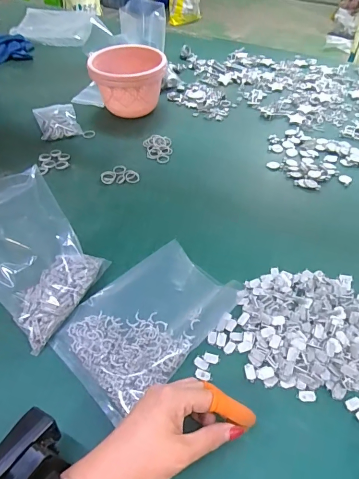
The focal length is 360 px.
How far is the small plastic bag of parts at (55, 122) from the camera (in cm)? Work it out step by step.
Edges: (37, 124), (76, 117)
Actual size ≈ 7.6 cm
Size in pixels = √((76 - 37)² + (124 - 117)²) = 40 px
Depth = focal length × actual size / size in pixels = 360 × 7.6 / 40 = 68.4 cm
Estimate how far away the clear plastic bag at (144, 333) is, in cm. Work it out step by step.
Edges: (94, 401), (234, 282)
Actual size ≈ 21.1 cm
Size in pixels = √((234 - 94)² + (401 - 282)²) = 184 px
Depth = focal length × actual size / size in pixels = 360 × 21.1 / 184 = 41.3 cm
